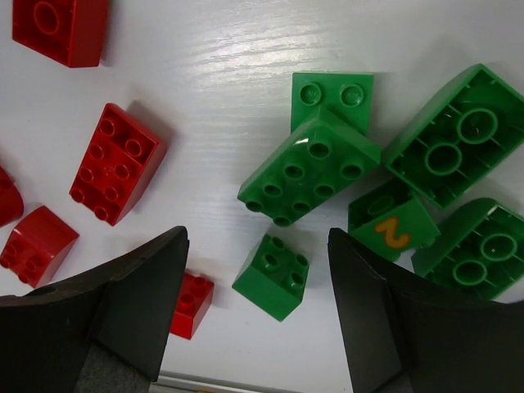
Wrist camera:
Prompt: If a scanner bar swept this photo starting at its right side, which would it pass over later, the small green brick @ column 272, row 278 or the dark green two-by-four brick @ column 476, row 258?
Response: the small green brick

Prompt: If you edit the photo so the small green brick @ column 272, row 278 and the dark green two-by-four brick @ column 476, row 258 trade places, would the dark green two-by-four brick @ column 476, row 258 then be on the left or right of the small green brick @ column 272, row 278?
Response: left

